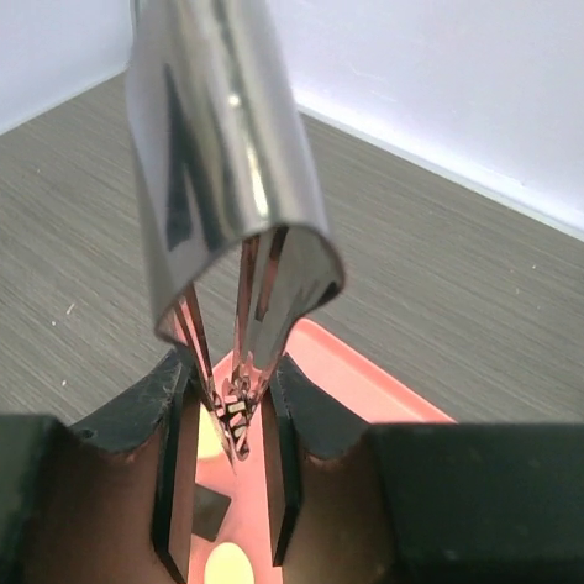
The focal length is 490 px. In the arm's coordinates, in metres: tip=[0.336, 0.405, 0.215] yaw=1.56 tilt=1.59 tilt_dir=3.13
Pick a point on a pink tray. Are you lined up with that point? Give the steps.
Pink tray: at (335, 367)
Where the gripper would land if lowered straight down: (224, 522)
Gap right in the picture ≈ 0.080 m
Gap up in the picture ≈ 0.114 m
Picture right, in the arm's axes = (cos(yaw), sin(yaw)) = (cos(1.56), sin(1.56)) = (0.011, 1.000)
Picture up, in the arm's axes = (-sin(yaw), cos(yaw)) = (-1.000, 0.011)
Move = gap right · picture right + gap up · picture up = 0.080 · (0.011, 1.000) + 0.114 · (-1.000, 0.011) = (-0.113, 0.081) m
New position = tip + move = (0.336, 0.405) + (-0.113, 0.081) = (0.223, 0.486) m
Distance to move = √((-0.113)² + 0.081²) = 0.139 m
Lined up (within 0.02 m)? 0.139 ≥ 0.02, so no
